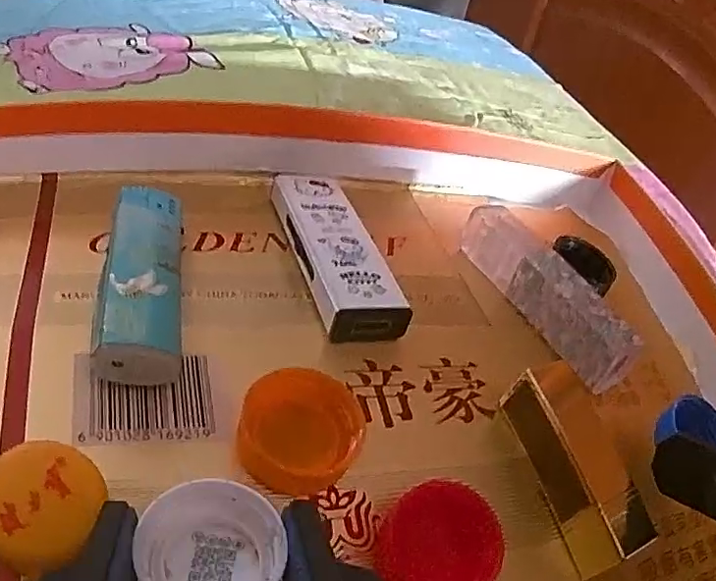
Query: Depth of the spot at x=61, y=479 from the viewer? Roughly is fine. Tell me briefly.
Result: About 4 in from the camera.
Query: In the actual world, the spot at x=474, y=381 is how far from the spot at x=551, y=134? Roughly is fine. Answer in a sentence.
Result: They're about 10 in apart.
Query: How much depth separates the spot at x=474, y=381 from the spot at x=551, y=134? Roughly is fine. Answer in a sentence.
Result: The spot at x=551, y=134 is 8 in farther back.
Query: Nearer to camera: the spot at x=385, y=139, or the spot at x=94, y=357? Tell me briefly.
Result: Looks like the spot at x=94, y=357.
